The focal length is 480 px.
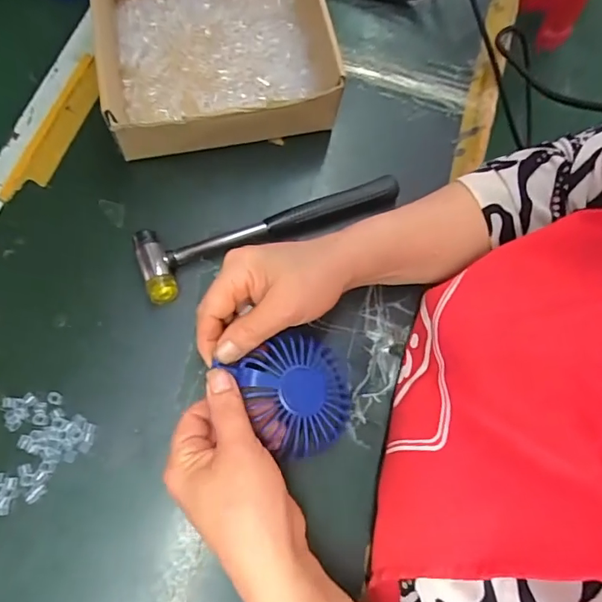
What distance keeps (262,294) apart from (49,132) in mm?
268

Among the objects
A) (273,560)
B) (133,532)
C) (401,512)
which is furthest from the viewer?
(133,532)

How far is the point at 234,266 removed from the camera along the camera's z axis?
322mm

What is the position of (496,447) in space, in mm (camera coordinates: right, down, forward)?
(103, 78, 272)

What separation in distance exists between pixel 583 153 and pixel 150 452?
388 mm

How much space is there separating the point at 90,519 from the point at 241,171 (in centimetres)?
32.2

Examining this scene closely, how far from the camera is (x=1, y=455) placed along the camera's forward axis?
341 mm

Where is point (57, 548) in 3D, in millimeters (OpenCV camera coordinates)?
(-174, 176, 332)

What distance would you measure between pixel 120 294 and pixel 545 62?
65.99 inches

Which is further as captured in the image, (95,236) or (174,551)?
(95,236)

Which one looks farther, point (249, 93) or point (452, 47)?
point (452, 47)

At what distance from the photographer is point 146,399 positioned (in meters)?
0.373

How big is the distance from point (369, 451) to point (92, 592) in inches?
8.75

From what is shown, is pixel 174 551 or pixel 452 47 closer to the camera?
pixel 174 551

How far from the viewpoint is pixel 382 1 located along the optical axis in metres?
0.511

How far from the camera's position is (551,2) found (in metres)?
1.255

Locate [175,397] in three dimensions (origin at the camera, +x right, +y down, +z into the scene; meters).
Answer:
(-0.102, 0.077, 0.380)

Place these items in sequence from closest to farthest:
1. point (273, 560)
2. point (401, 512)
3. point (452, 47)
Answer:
point (273, 560) → point (401, 512) → point (452, 47)

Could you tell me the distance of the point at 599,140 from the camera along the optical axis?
1.179 ft

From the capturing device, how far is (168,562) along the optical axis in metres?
0.342

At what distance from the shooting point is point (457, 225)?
37.1 cm

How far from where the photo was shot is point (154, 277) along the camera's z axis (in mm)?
376

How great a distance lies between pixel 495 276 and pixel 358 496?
0.191 meters
